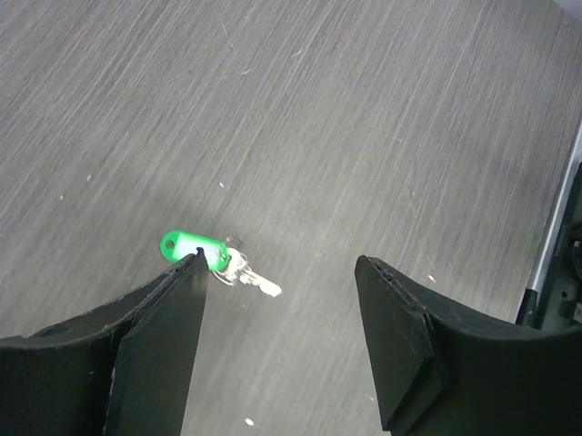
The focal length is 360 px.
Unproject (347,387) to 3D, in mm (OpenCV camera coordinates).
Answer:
(43, 130, 275)

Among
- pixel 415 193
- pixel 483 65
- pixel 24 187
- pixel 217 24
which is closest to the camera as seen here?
pixel 24 187

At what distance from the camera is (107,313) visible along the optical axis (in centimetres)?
8.5

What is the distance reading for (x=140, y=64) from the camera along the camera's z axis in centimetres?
26.4

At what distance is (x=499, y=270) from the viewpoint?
1.075ft

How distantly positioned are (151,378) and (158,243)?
0.580 ft

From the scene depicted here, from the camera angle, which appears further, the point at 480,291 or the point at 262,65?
the point at 480,291

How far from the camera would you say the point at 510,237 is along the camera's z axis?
0.34m

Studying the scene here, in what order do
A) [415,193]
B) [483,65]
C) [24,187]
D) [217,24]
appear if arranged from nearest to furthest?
[24,187] → [217,24] → [415,193] → [483,65]

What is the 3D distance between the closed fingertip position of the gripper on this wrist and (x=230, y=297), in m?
0.12

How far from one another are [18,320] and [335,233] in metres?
0.22

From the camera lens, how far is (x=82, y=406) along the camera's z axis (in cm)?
6.0

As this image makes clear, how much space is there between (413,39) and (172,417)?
36.1 cm

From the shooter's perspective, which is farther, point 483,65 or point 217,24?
point 483,65

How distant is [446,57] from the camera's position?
13.57 inches

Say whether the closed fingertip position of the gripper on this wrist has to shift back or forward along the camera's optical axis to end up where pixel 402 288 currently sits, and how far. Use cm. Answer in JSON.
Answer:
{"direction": "back", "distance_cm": 4.9}

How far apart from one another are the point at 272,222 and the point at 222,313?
77 millimetres

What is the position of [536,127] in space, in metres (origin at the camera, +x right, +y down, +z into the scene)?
(0.253, -0.096, 0.365)

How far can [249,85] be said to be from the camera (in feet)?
0.94

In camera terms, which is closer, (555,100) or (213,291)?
(213,291)

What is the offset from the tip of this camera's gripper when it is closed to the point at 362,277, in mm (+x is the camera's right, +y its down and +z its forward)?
(30, 4, -14)

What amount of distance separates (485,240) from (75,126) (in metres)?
0.35

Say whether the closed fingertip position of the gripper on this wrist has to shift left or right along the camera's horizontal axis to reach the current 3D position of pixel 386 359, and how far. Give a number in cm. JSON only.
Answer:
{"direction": "right", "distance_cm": 3.2}

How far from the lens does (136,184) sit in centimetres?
25.2

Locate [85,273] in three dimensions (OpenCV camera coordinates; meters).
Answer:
(-0.137, 0.036, 0.236)

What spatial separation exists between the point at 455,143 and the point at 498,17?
160 millimetres

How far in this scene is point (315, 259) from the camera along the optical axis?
0.922 feet
